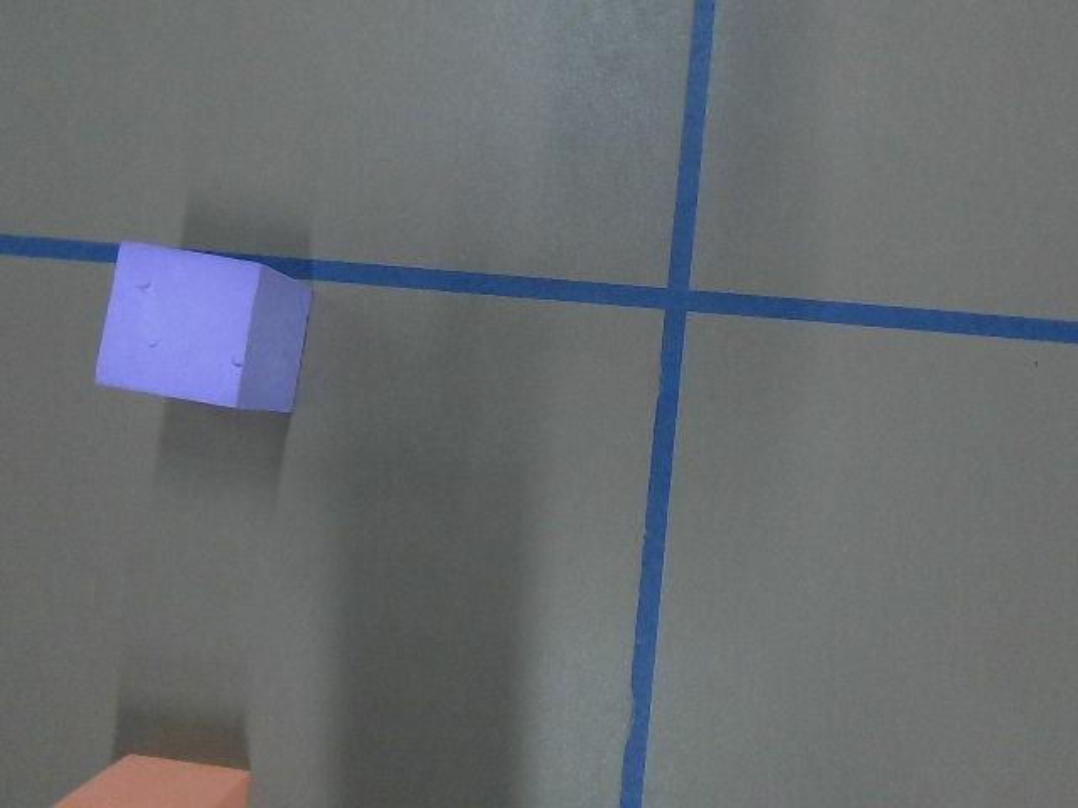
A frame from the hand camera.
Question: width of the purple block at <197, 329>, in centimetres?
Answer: Looks like 8 cm.

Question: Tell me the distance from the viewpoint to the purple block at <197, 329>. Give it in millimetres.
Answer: About 318 mm.

